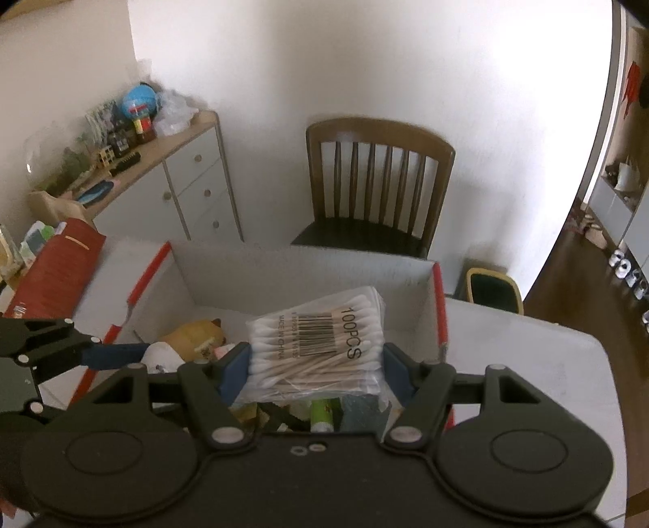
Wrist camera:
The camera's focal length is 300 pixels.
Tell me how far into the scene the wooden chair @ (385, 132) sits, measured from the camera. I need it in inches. 31.6 in
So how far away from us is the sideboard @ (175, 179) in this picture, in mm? 789 mm
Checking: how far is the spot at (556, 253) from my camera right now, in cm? 155.8 cm
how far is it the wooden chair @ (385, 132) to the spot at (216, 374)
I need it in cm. 87.3 cm
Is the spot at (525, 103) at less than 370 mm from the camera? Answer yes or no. no
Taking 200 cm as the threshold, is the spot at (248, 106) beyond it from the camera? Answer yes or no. no
